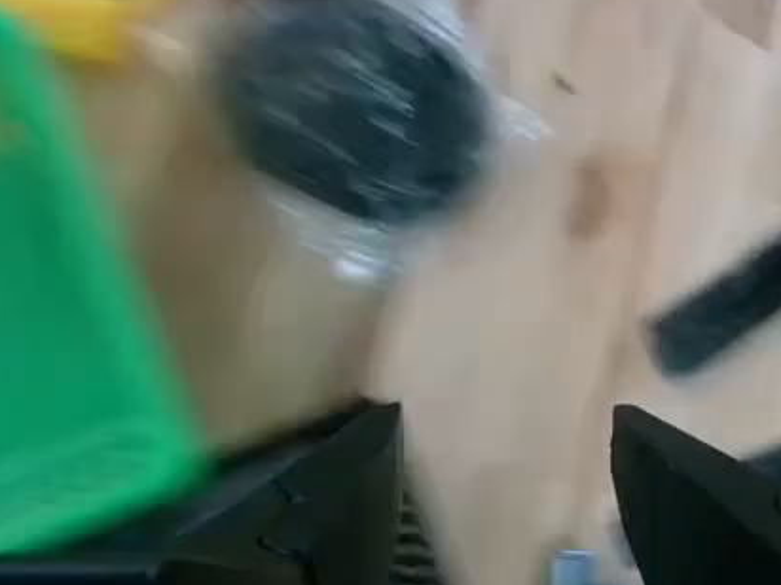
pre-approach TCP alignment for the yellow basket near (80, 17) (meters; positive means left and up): [+0.115, +0.081]
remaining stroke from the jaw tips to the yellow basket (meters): 0.094
